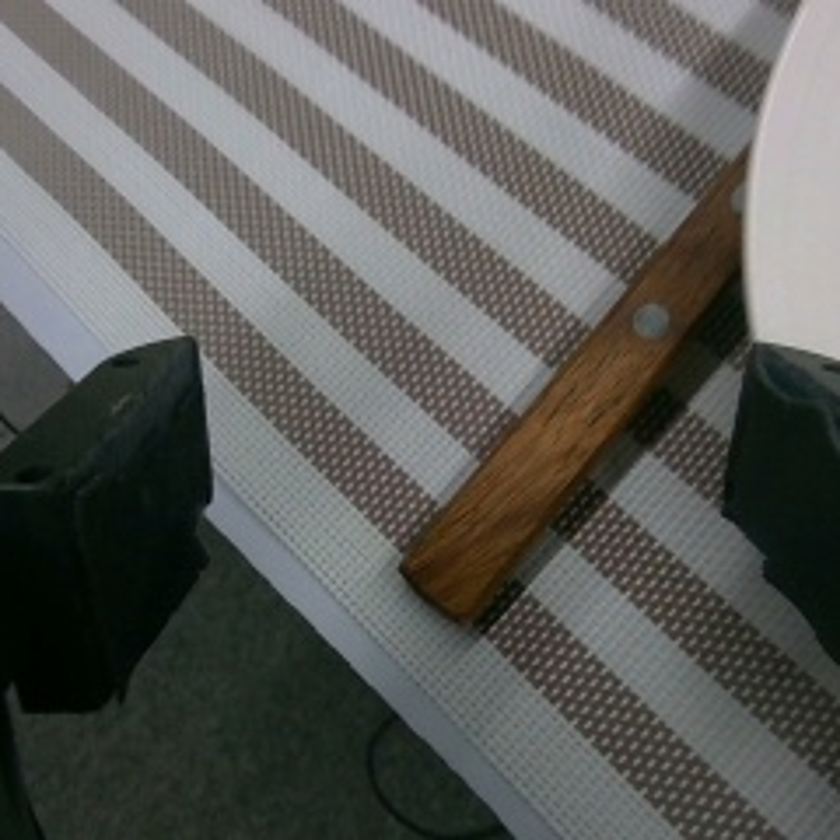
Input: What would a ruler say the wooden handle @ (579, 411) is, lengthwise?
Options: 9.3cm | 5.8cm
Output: 9.3cm
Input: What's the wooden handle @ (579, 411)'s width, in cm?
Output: 1.5cm
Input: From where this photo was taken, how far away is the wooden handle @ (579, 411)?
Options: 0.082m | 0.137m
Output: 0.137m
